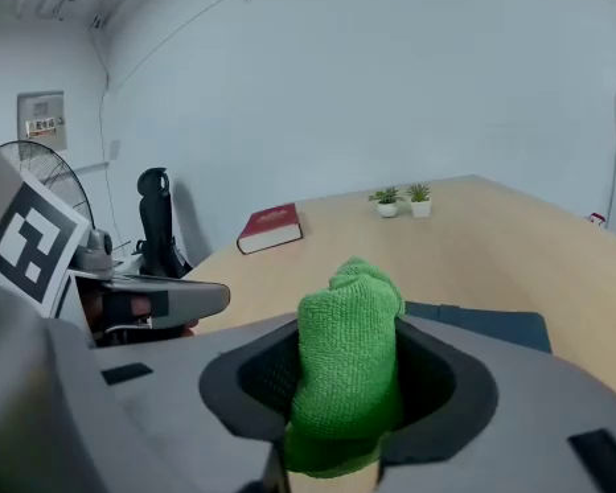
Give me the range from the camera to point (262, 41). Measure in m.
approx. 0.779 m
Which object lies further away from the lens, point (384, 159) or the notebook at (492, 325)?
point (384, 159)
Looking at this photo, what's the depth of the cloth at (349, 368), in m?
approx. 0.081 m
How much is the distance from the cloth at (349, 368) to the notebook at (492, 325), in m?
approx. 0.178 m
